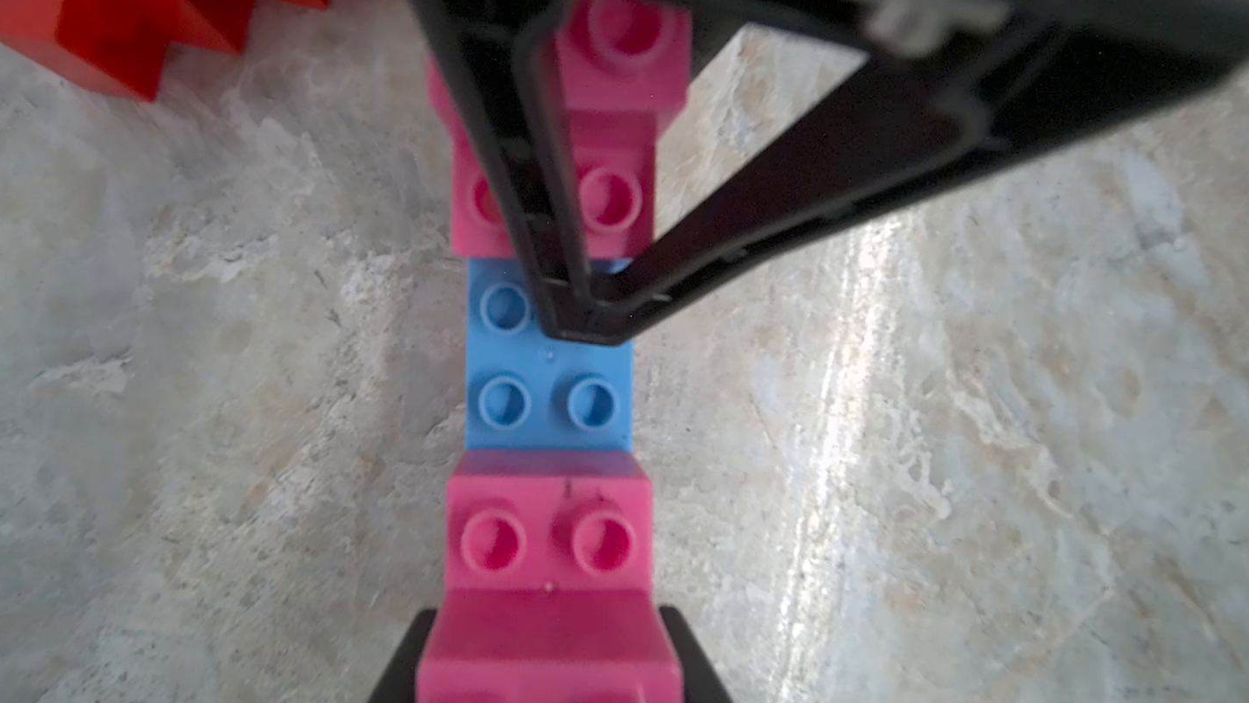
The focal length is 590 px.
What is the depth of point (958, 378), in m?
0.15
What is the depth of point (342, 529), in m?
0.15
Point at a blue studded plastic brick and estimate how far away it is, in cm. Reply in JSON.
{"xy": [545, 389], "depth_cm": 10.7}
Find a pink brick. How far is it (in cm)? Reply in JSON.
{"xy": [551, 675], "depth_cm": 7.0}
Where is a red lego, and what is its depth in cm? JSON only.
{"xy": [41, 4], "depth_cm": 12.1}
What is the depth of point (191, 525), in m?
0.15
